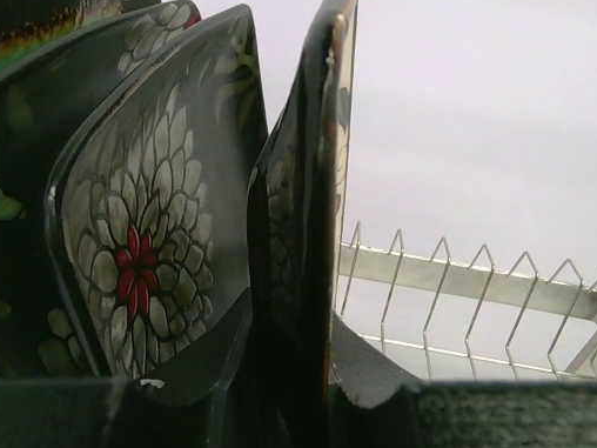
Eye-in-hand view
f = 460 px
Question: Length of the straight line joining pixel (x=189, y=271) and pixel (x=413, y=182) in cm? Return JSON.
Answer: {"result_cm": 39.5}

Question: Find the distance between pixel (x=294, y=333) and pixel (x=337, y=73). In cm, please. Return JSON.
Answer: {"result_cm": 4.5}

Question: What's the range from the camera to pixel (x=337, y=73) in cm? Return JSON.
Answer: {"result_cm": 6.9}

